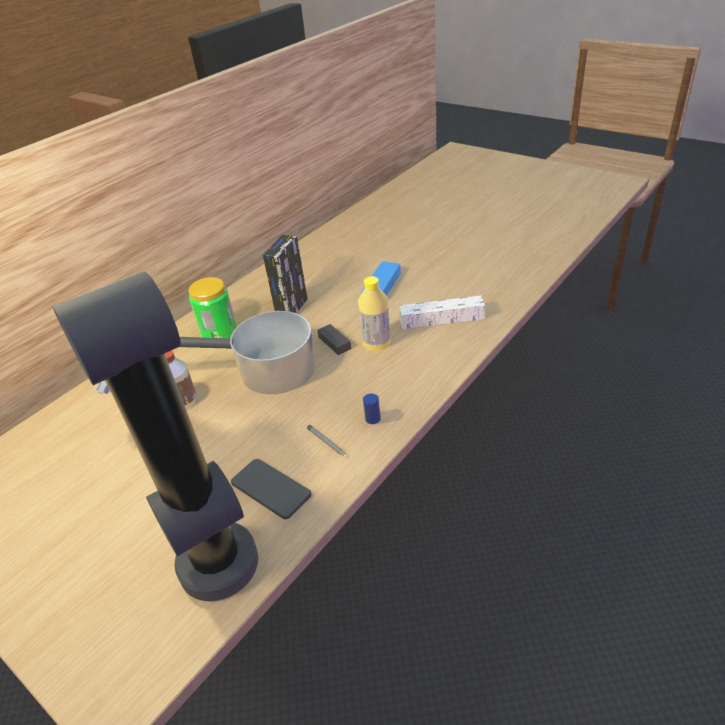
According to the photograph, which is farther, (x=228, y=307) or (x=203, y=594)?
(x=228, y=307)

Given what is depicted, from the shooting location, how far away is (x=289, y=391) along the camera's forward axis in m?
1.31

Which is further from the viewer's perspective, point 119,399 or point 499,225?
point 499,225

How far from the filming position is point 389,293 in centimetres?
155.9

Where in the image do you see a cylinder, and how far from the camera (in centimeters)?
(371,408), 118.9 centimeters

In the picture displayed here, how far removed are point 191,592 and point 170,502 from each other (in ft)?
0.63

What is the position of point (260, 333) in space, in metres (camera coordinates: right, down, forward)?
(-0.228, -0.064, 1.399)

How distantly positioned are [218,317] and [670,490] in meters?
1.34

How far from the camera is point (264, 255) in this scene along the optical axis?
1406 mm

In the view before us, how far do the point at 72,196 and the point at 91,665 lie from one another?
0.90m

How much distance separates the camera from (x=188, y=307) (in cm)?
165.3

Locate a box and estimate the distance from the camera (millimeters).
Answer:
(286,274), 1442 millimeters

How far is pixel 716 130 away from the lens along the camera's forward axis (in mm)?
3531

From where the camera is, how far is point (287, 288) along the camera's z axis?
1461mm

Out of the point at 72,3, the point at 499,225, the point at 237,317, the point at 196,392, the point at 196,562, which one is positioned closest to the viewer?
the point at 196,562

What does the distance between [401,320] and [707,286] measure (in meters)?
1.70

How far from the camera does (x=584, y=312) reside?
2.46 meters

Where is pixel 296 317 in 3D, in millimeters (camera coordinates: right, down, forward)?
(-143, -97, 1365)

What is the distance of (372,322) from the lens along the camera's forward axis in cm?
134.1
